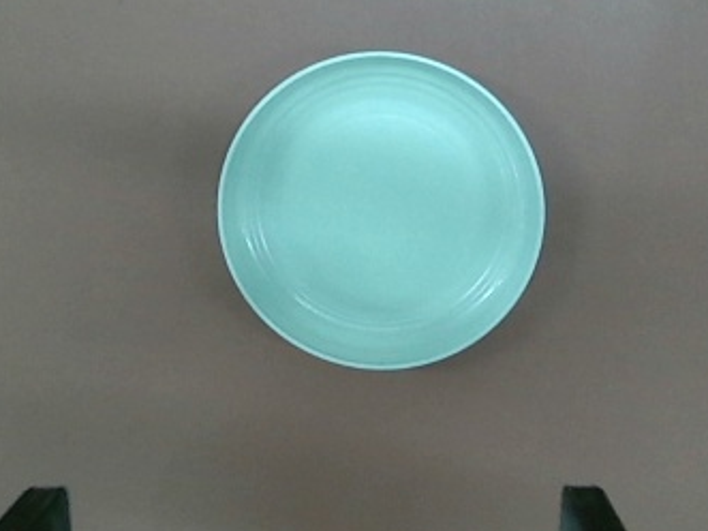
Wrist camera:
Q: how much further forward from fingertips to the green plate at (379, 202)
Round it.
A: 36 cm
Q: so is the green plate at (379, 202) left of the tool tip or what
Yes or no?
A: No
